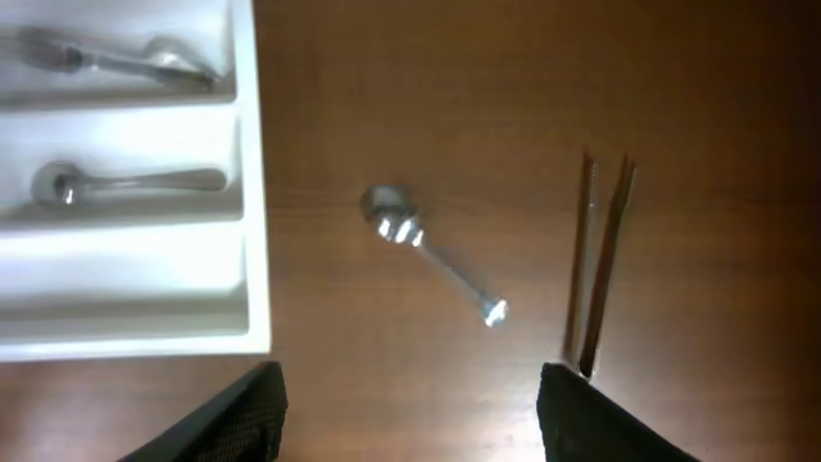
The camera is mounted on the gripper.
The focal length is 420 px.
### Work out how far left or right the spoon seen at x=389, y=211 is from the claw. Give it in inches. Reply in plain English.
0.8 inches left, approximately.

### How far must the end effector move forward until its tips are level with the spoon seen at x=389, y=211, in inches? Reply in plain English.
Close to 12.4 inches.

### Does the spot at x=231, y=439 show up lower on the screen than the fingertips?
Yes.

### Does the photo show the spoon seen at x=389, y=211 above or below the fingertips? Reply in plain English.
The spoon seen at x=389, y=211 appears above the fingertips in the photo.

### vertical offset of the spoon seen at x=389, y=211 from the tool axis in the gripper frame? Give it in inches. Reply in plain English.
Go 3.4 inches down.

